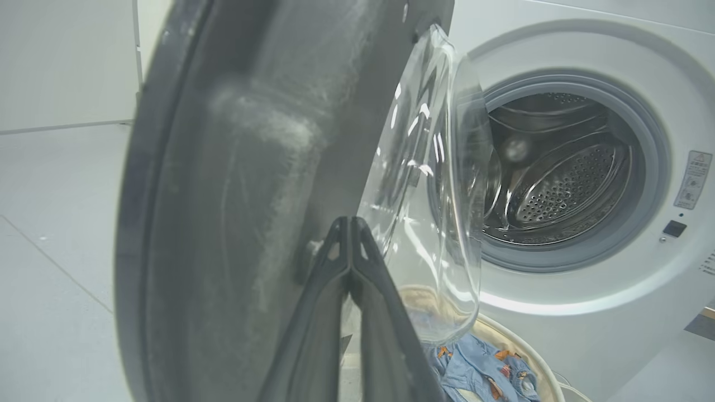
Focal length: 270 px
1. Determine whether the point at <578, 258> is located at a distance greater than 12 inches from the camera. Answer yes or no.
Yes.
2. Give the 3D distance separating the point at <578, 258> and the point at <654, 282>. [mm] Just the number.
107
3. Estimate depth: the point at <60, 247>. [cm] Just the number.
69.9
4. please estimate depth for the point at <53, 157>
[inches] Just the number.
42.5
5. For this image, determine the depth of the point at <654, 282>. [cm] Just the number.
39.9
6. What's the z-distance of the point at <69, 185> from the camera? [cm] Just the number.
94.7
